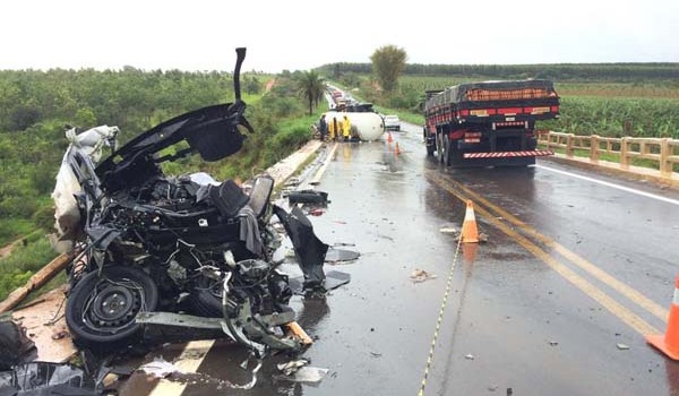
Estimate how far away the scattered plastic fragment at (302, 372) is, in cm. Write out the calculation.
Endpoints: (277, 369), (328, 372)
Physical size ≈ 37.3 cm
Size in the image = √((328 - 277)² + (372 - 369)²) = 51 px
Focal length ≈ 630 px
Depth = focal length × physical size / size in the image = 630 × 37.3 / 51 = 460.8 cm
